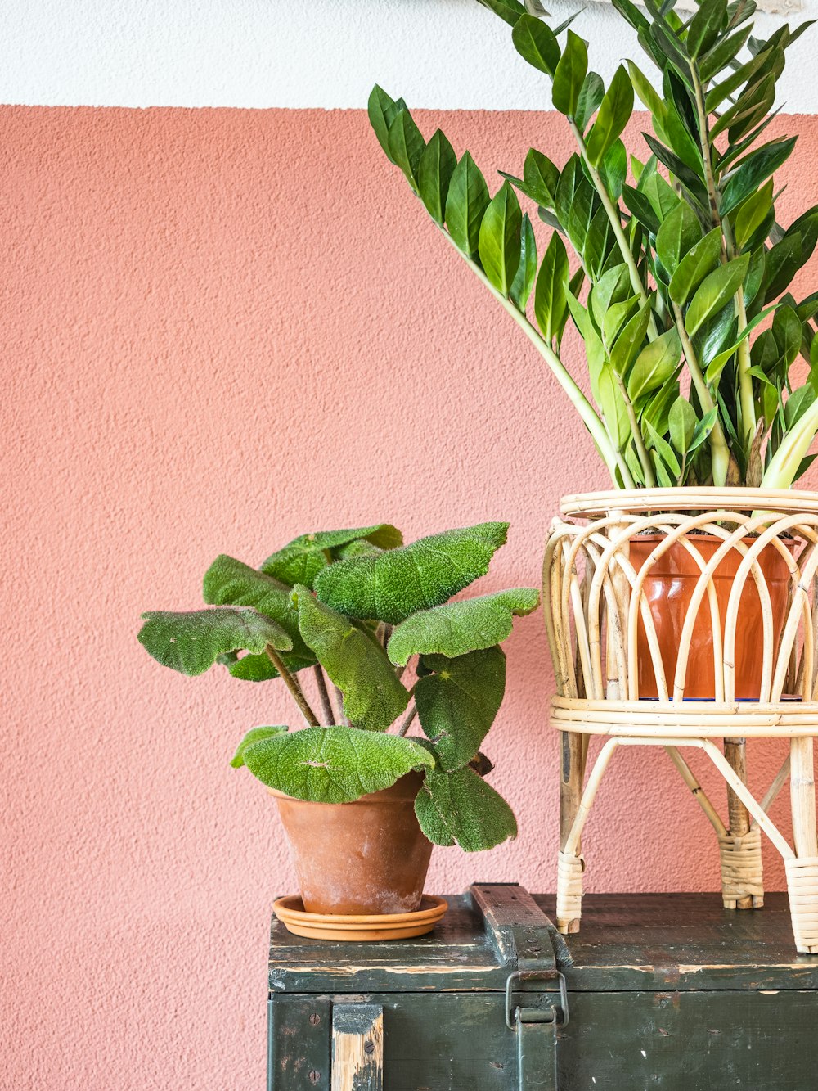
The terracotta saucer at 360,924 is how far from the camera? About 1.32 m.
Tell me the distance from the camera to the terracotta pot at 358,851. About 1.33 m.
Checking: how far is the terracotta saucer at 360,924 from the potted plant at 365,700? About 0.19 m.
How distant is the terracotta pot at 358,851 from the plant stem at 726,254? About 0.61 m.
Is the plant stem at 726,254 or is point 28,399 the farther one from the camera? Point 28,399.
